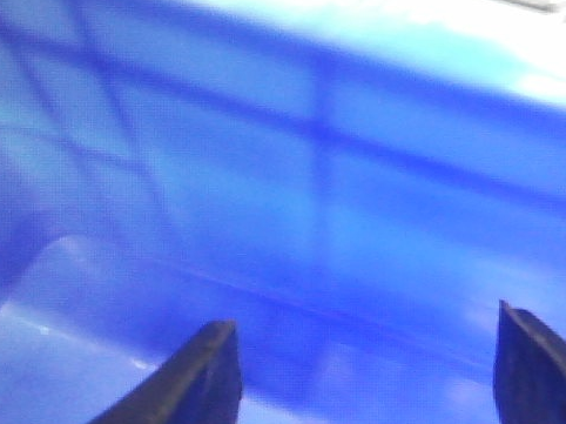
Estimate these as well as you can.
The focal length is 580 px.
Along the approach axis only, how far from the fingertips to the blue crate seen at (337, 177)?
That'd be 59 millimetres.
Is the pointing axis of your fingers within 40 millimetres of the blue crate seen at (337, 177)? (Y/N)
Y
